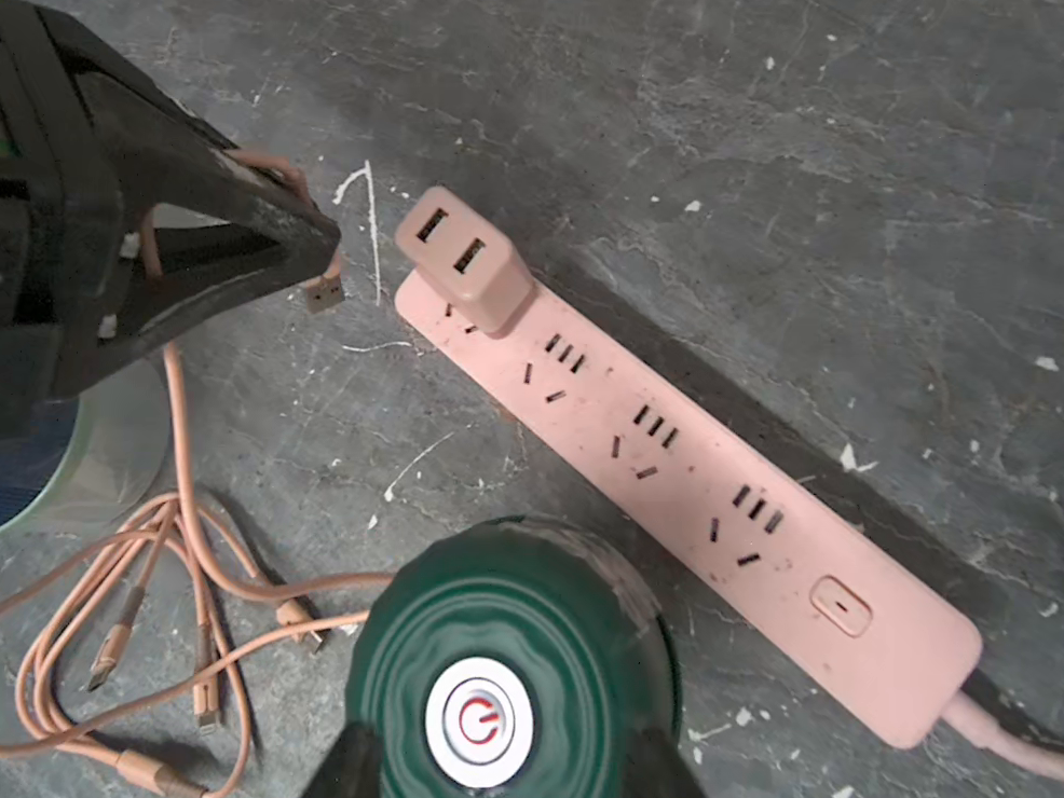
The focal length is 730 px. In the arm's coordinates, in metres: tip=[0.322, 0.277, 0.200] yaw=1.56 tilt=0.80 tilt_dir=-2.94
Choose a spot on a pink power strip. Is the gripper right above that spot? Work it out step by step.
Pink power strip: at (818, 589)
Going straight down, the gripper lands at: (581, 686)
Gap right in the picture ≈ 0.068 m
Gap up in the picture ≈ 0.021 m
Picture right, in the arm's axes = (cos(yaw), sin(yaw)) = (cos(1.56), sin(1.56)) = (0.011, 1.000)
Picture up, in the arm's axes = (-sin(yaw), cos(yaw)) = (-1.000, 0.011)
Move = gap right · picture right + gap up · picture up = 0.068 · (0.011, 1.000) + 0.021 · (-1.000, 0.011) = (-0.020, 0.068) m
Target = tip + move = (0.322, 0.277) + (-0.020, 0.068) = (0.302, 0.345) m
Distance to move = √((-0.020)² + 0.068²) = 0.071 m
Lined up (within 0.02 m)? 0.071 ≥ 0.02, so no
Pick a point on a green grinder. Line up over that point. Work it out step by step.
Green grinder: at (516, 665)
Going straight down, the gripper lands at: (581, 686)
Gap right in the picture ≈ -0.015 m
Gap up in the picture ≈ 0.003 m
Picture right, in the arm's axes = (cos(yaw), sin(yaw)) = (cos(1.56), sin(1.56)) = (0.011, 1.000)
Picture up, in the arm's axes = (-sin(yaw), cos(yaw)) = (-1.000, 0.011)
Move = gap right · picture right + gap up · picture up = -0.015 · (0.011, 1.000) + 0.003 · (-1.000, 0.011) = (-0.003, -0.015) m
Target = tip + move = (0.322, 0.277) + (-0.003, -0.015) = (0.319, 0.262) m
Distance to move = √((-0.003)² + (-0.015)²) = 0.015 m
Already lined up (within 0.02 m)? 0.015 < 0.02, so yes
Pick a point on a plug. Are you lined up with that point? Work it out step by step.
Plug: at (465, 256)
Going straight down, the gripper lands at: (581, 686)
Gap right in the picture ≈ -0.040 m
Gap up in the picture ≈ 0.118 m
Picture right, in the arm's axes = (cos(yaw), sin(yaw)) = (cos(1.56), sin(1.56)) = (0.011, 1.000)
Picture up, in the arm's axes = (-sin(yaw), cos(yaw)) = (-1.000, 0.011)
Move = gap right · picture right + gap up · picture up = -0.040 · (0.011, 1.000) + 0.118 · (-1.000, 0.011) = (-0.118, -0.039) m
Target = tip + move = (0.322, 0.277) + (-0.118, -0.039) = (0.204, 0.238) m
Distance to move = √((-0.118)² + (-0.039)²) = 0.124 m
Lined up (within 0.02 m)? 0.124 ≥ 0.02, so no
